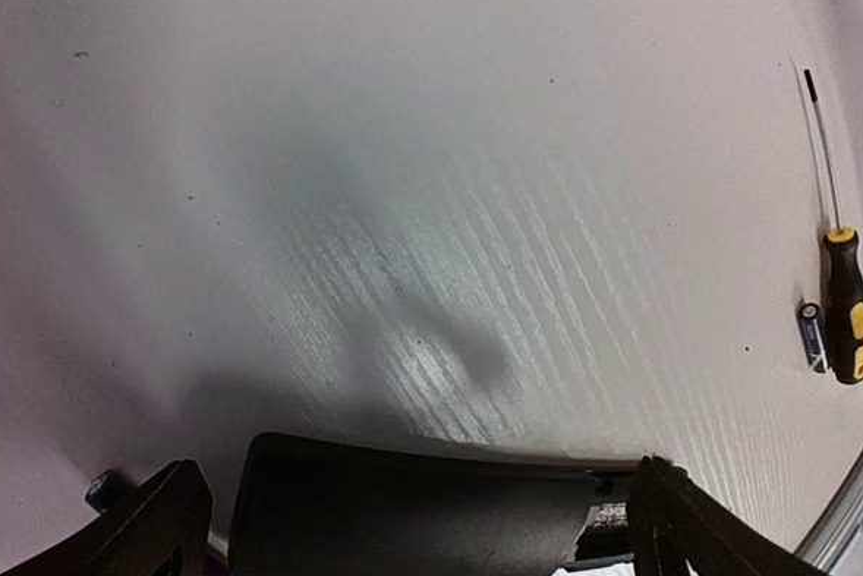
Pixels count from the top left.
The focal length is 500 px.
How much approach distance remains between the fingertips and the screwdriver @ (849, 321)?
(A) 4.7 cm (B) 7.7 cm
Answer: B
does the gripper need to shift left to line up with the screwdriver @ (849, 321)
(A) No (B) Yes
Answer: A
